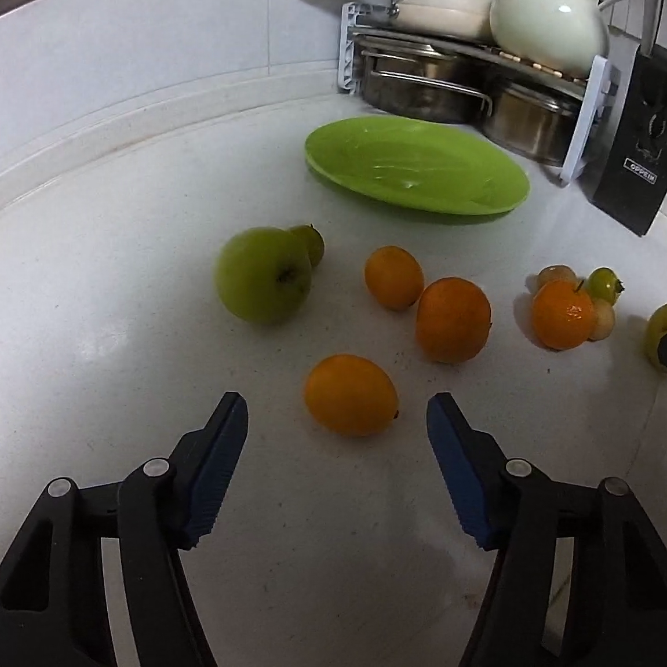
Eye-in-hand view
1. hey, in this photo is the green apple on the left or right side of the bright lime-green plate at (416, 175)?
left
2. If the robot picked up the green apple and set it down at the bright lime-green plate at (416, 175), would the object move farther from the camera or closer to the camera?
farther
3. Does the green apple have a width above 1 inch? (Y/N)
Y.
